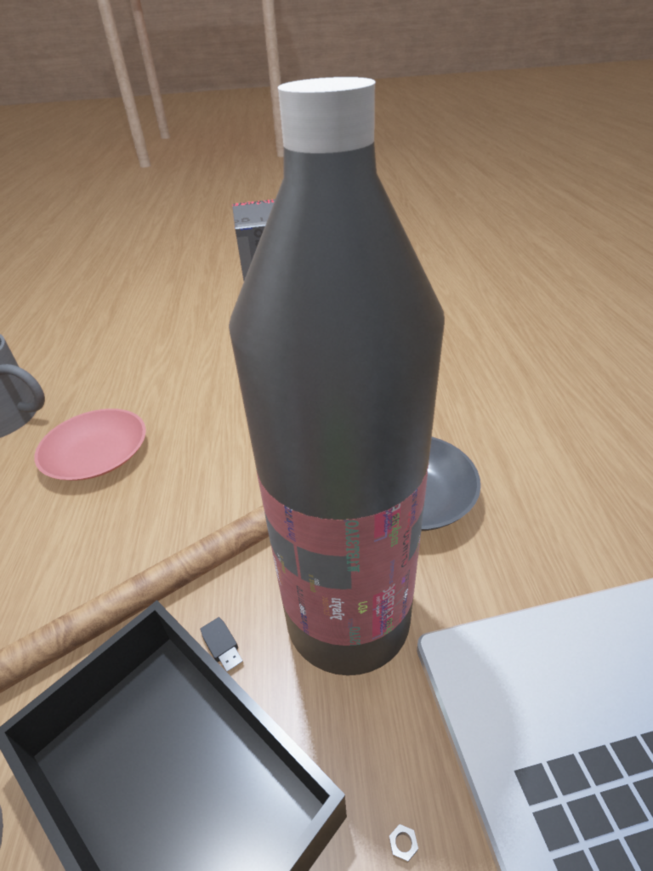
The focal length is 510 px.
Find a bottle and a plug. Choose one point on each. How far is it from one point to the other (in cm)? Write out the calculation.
Bottle: pixel (338, 384), depth ≈ 17.9 cm
Plug: pixel (222, 644), depth ≈ 34.0 cm
Difference in the image plane ≈ 17.4 cm
Depth difference = 34.0 - 17.9 = 16.1 cm
Total distance = √(difference in the image plane² + depth difference²) = √(17.4² + 16.1²) = 23.7 cm
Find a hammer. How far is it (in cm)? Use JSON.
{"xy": [127, 599], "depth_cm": 35.2}
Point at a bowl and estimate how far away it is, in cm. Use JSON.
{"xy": [90, 444], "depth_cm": 51.0}
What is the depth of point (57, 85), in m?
2.492
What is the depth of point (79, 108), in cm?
231.6
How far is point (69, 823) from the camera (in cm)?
26.5
